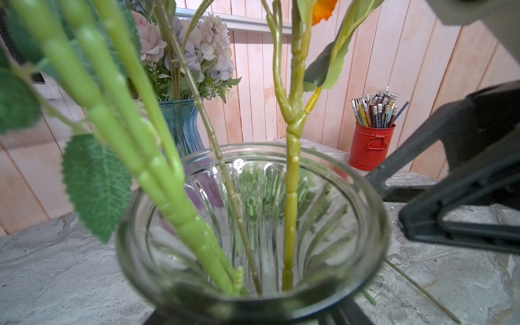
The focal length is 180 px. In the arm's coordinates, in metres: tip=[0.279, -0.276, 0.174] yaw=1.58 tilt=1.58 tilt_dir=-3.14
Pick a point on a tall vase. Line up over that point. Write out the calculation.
Tall vase: at (179, 111)
Going straight down, the gripper lands: below the image
Gap right in the image ~ -0.116 m
Gap up in the image ~ 0.230 m
Image right, in the arm's axes = (cos(yaw), sin(yaw)) = (cos(1.58), sin(1.58)) = (-0.009, 1.000)
Image up, in the arm's axes = (-sin(yaw), cos(yaw)) = (-1.000, -0.009)
Move = gap right * image right + gap up * image up = -0.116 * (-0.009, 1.000) + 0.230 * (-1.000, -0.009) = (-0.229, -0.118) m
New position = tip + move = (0.279, -0.276) + (-0.229, -0.118) = (0.050, -0.394) m
Distance to move = sqrt((-0.229)**2 + (-0.118)**2) = 0.258 m
Lined up before the move (within 0.02 m)? 0.258 >= 0.02, so no
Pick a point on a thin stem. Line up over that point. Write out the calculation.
Thin stem: at (392, 265)
Going straight down, the gripper lands: below the image
Gap right in the image ~ 0.193 m
Gap up in the image ~ 0.116 m
Image right, in the arm's axes = (cos(yaw), sin(yaw)) = (cos(1.58), sin(1.58)) = (-0.009, 1.000)
Image up, in the arm's axes = (-sin(yaw), cos(yaw)) = (-1.000, -0.009)
Move = gap right * image right + gap up * image up = 0.193 * (-0.009, 1.000) + 0.116 * (-1.000, -0.009) = (-0.118, 0.192) m
New position = tip + move = (0.279, -0.276) + (-0.118, 0.192) = (0.161, -0.084) m
Distance to move = sqrt((-0.118)**2 + 0.192**2) = 0.225 m
Lined up before the move (within 0.02 m)? 0.225 >= 0.02, so no
